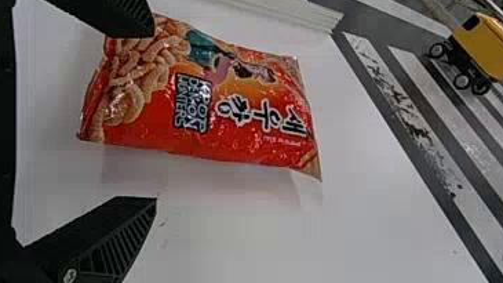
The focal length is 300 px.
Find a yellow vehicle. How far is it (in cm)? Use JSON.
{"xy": [488, 55], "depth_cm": 338.9}
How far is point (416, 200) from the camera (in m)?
0.407
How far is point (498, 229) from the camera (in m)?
2.037
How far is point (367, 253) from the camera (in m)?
0.306
